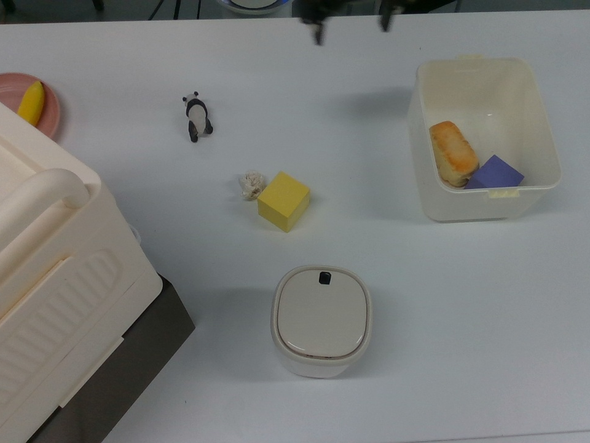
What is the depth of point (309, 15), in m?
0.66
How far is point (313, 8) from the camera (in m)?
0.67
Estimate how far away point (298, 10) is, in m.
0.66
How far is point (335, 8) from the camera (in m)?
0.65
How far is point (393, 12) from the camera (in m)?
0.70
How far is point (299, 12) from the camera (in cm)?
65.9
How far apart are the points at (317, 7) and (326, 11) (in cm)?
2.0
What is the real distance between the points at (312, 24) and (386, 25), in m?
0.10
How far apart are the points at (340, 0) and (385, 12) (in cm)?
8.4
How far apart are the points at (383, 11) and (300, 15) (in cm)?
12.1
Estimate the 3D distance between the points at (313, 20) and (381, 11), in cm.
10.3
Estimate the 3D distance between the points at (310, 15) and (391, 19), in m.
0.12
